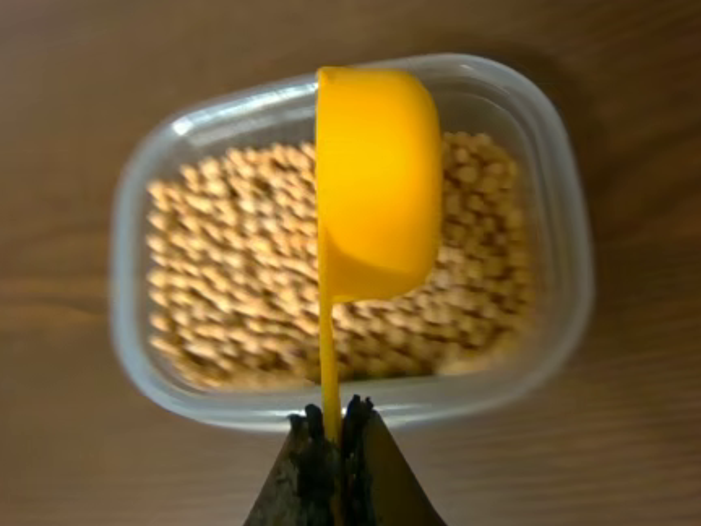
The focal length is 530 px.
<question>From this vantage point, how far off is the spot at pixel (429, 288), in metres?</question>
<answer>0.196 metres</answer>
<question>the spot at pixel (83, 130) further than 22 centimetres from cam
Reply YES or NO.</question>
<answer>YES</answer>
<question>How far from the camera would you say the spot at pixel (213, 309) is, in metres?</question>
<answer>0.198 metres</answer>
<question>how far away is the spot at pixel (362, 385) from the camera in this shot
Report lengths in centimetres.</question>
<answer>17.3 centimetres</answer>
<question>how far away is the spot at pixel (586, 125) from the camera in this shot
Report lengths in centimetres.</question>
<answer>24.0 centimetres</answer>
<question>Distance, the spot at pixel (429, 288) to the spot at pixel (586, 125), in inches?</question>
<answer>4.4 inches</answer>
